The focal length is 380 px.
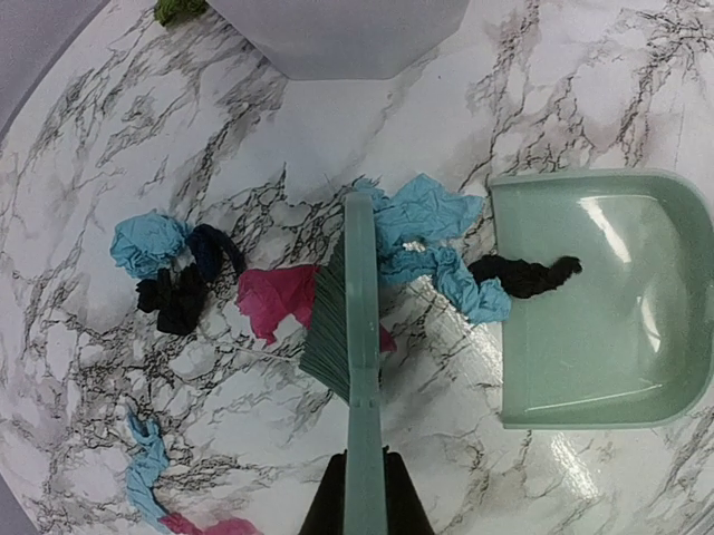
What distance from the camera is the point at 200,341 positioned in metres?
0.228

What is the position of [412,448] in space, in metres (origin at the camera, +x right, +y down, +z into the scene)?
(0.030, 0.107, 0.214)

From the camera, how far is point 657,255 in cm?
17.8

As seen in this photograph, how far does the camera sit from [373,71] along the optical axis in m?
0.203

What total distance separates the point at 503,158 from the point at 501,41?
3.34 inches

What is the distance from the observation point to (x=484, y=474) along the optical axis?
8.25 inches

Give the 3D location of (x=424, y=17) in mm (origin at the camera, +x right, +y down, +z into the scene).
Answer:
(30, -127, 155)

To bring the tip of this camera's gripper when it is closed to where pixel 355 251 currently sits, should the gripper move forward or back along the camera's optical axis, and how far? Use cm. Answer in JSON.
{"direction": "forward", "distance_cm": 4.5}

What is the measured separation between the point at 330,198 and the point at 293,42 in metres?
0.092

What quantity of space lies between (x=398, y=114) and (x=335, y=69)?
0.047 m

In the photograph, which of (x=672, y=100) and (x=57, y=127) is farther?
(x=57, y=127)

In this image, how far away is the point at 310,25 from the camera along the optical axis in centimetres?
14.3

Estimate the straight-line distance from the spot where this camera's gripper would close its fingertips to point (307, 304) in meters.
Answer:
0.127

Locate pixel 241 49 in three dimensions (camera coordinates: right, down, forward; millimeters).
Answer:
(-86, -158, 223)

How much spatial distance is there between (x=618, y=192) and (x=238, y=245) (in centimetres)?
23.3

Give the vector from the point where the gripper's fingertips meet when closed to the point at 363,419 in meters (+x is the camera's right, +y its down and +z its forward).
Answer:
(-0.001, -0.013, 0.005)

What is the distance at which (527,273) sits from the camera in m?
0.194

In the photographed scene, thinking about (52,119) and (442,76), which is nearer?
(442,76)

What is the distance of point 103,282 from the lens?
237mm

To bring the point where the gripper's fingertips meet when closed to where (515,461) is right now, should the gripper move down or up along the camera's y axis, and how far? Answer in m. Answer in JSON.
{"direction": "down", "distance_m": 0.066}

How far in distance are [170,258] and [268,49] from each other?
0.462 ft

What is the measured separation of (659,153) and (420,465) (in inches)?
10.35

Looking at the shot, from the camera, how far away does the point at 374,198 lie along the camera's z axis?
0.688 ft

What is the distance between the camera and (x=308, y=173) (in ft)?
0.716
